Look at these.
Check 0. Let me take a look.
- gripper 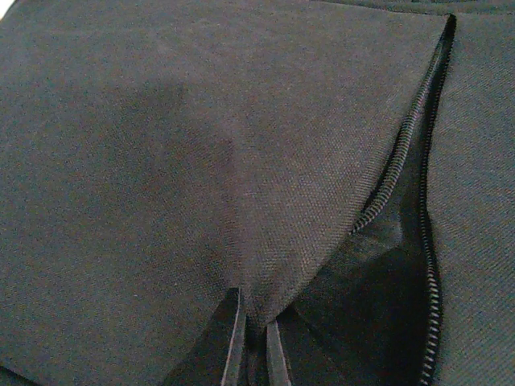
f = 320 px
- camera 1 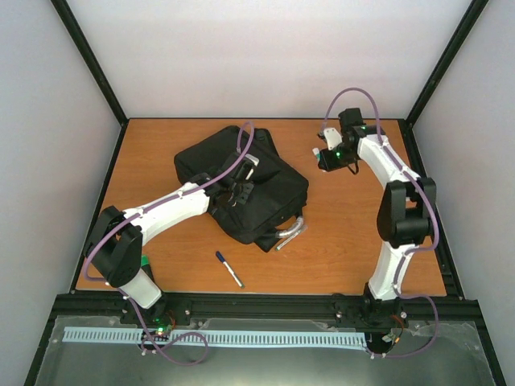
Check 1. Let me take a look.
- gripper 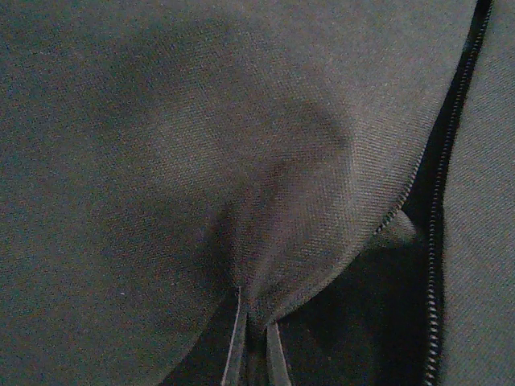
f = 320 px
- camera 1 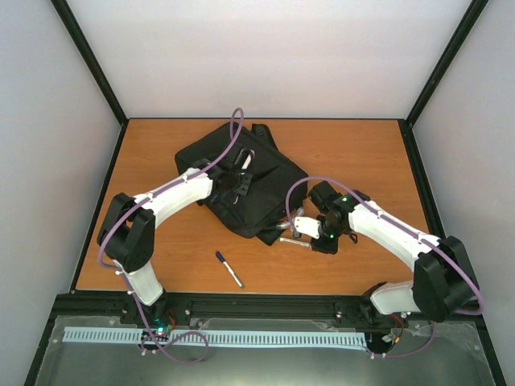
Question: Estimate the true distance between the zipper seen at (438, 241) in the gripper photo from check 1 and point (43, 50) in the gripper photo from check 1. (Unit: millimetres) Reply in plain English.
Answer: About 180mm apart.

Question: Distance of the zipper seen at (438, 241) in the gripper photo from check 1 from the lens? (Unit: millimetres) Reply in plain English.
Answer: Roughly 116mm.

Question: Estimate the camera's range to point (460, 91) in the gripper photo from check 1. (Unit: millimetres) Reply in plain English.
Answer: That's 137mm.

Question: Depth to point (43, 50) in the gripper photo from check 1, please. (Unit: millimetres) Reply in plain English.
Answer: 135mm.

